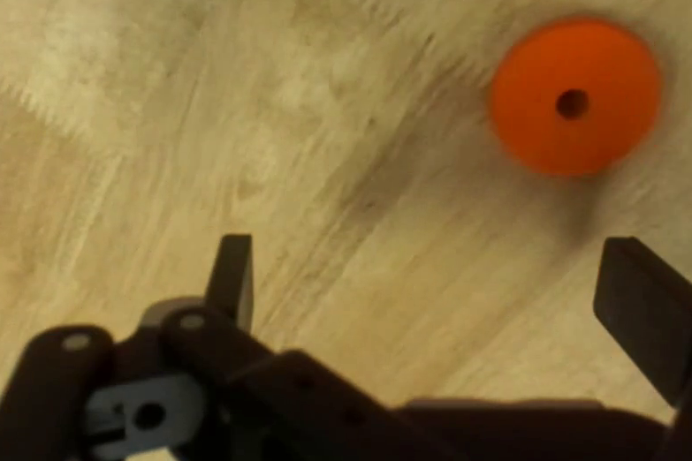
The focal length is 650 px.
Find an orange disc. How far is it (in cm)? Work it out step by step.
Location: (577, 79)
Endpoints: (532, 32), (619, 159)
Apparent size = sqrt((619 - 532)^2 + (159 - 32)^2) = 154 px
True size ≈ 3.7 cm
Depth = focal length * true size / apparent size = 650 * 3.7 / 154 = 15.6 cm
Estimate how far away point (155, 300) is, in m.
0.213
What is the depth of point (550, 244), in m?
0.174
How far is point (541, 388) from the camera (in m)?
0.192
